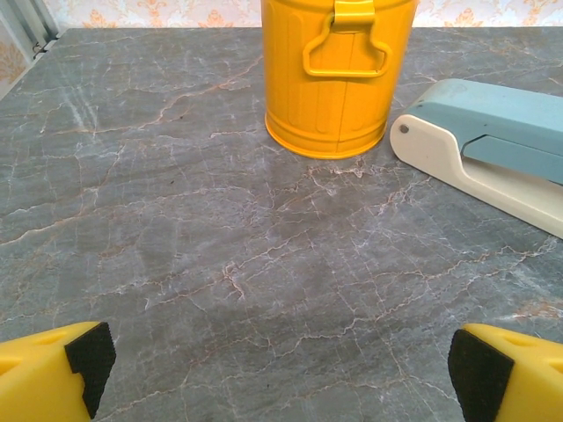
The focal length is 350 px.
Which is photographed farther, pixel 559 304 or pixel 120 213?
pixel 120 213

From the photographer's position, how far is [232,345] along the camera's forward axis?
163mm

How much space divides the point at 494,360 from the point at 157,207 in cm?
19.1

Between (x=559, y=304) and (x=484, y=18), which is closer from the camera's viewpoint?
(x=559, y=304)

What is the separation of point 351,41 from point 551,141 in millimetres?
110

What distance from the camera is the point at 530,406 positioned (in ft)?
0.22

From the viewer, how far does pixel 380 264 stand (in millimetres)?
188

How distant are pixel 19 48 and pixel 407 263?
48.3cm

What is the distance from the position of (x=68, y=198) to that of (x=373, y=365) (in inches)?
8.19

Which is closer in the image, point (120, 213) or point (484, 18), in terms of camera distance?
point (120, 213)

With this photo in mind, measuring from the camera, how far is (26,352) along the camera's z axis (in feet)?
0.25

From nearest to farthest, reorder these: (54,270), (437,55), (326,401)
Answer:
(326,401), (54,270), (437,55)

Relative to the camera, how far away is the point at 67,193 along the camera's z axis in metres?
0.23

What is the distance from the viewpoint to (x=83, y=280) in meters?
0.19

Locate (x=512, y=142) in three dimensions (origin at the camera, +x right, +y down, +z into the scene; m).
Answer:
(0.124, -0.036, 0.181)

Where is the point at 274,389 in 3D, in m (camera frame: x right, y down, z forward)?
(-0.001, 0.078, 0.151)

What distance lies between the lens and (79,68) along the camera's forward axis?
12.96 inches

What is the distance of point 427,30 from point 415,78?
3.88 inches

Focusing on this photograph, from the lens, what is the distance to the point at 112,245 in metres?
0.20

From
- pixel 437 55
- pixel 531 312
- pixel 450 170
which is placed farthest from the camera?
pixel 437 55

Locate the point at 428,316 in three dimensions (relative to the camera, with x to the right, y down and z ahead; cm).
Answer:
(7.4, 5.2, 16.9)

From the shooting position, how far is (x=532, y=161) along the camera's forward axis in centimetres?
17.9

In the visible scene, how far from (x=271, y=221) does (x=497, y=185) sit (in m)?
0.14
